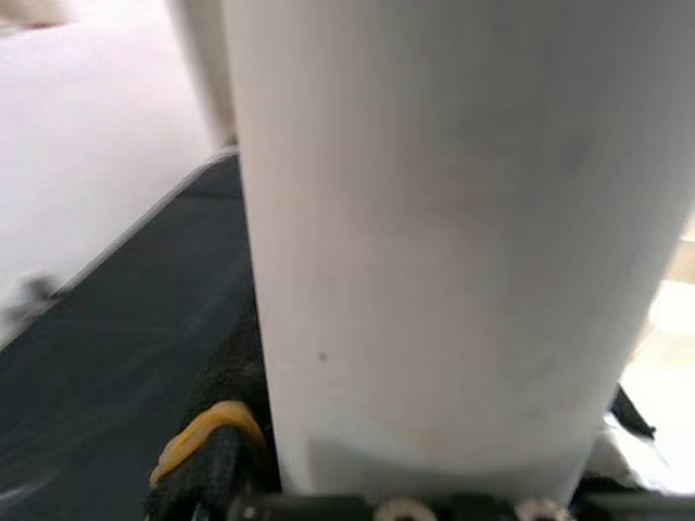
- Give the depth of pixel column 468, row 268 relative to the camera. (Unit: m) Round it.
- Approximately 0.05 m.
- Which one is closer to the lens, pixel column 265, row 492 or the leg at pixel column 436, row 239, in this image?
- The leg at pixel column 436, row 239.
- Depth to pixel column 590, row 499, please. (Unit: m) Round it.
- Approximately 0.06 m.
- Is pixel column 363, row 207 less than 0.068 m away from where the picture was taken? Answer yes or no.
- Yes.
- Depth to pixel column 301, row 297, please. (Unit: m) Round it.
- Approximately 0.06 m.
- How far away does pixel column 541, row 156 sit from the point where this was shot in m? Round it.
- Approximately 0.04 m.
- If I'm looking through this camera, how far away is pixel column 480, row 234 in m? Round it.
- Approximately 0.05 m.
